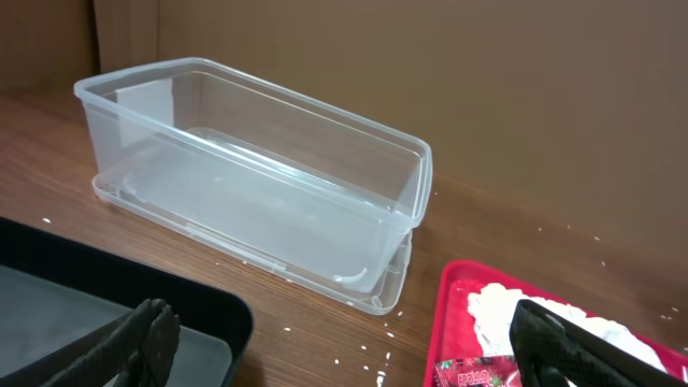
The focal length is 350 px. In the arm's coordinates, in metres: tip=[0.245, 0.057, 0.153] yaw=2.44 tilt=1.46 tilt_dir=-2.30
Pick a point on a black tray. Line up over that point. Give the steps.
Black tray: pixel (84, 270)
Going straight down, the gripper lands: below the picture
Offset right in the picture ≈ -0.150 m
Offset up in the picture ≈ 0.115 m
Picture right, in the arm's axes = (cos(yaw), sin(yaw)) = (cos(2.44), sin(2.44)) = (-0.764, 0.645)
Picture up, in the arm's axes = (-sin(yaw), cos(yaw)) = (-0.645, -0.764)
Move = offset right × picture right + offset up × picture up = -0.150 × (-0.764, 0.645) + 0.115 × (-0.645, -0.764) = (0.040, -0.185) m
Target = tip + move = (0.245, 0.057) + (0.040, -0.185) = (0.285, -0.128) m
Distance to move = √(0.040² + (-0.185)²) = 0.189 m
Lined up already (within 0.02 m)? 0.189 ≥ 0.02, so no
